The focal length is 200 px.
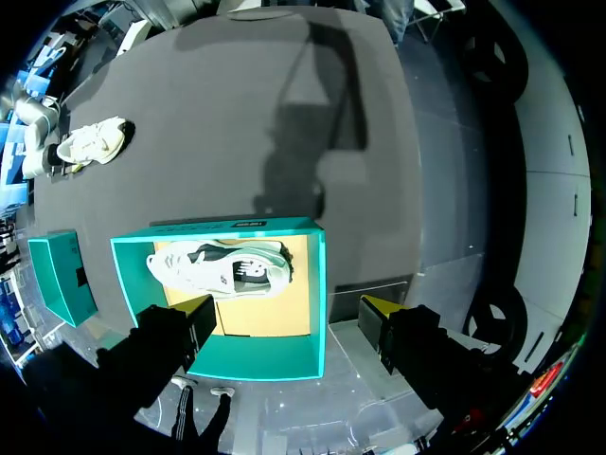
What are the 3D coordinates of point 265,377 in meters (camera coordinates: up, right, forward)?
(-0.297, -0.057, 0.306)

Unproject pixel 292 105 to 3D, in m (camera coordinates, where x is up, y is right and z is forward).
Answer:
(0.250, -0.006, 0.366)

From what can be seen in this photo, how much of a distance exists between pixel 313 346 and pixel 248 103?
20.79 inches

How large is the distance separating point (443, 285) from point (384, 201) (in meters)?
1.554

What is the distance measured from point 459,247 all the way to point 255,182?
1.780m

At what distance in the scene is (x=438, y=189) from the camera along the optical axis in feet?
3.924

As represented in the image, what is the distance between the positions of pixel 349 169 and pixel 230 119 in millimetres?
270

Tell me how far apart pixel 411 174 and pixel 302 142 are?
0.862 feet

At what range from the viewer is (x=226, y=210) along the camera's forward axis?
0.392 m

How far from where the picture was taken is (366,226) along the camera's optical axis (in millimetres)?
413

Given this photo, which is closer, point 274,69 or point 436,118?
point 274,69

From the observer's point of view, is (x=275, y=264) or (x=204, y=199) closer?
(x=275, y=264)

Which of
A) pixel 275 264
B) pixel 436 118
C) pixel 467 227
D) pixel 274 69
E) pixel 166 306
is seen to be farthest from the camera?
pixel 467 227

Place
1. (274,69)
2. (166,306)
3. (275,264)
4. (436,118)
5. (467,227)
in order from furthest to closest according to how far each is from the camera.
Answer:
(467,227) > (436,118) > (166,306) > (274,69) > (275,264)

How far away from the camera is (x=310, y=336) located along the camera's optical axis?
0.418 m

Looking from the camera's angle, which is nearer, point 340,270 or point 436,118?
point 340,270

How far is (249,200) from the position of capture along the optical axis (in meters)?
0.391

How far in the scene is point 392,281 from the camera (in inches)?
17.30

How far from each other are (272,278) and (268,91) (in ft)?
1.217

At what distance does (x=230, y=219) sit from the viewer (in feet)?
1.292

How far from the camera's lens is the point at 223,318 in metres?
0.419

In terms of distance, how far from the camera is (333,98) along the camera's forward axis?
1.202 ft

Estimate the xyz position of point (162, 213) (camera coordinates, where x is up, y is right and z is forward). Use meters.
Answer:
(0.027, -0.299, 0.383)
